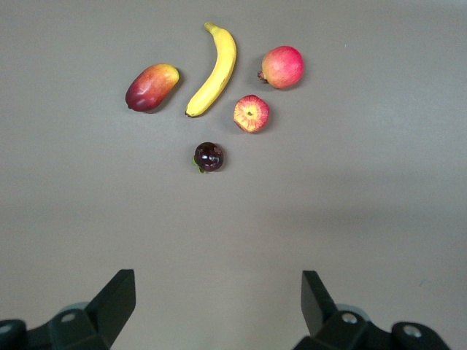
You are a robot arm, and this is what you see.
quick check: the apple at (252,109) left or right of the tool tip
right

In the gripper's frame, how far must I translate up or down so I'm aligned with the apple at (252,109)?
up 15.8 cm

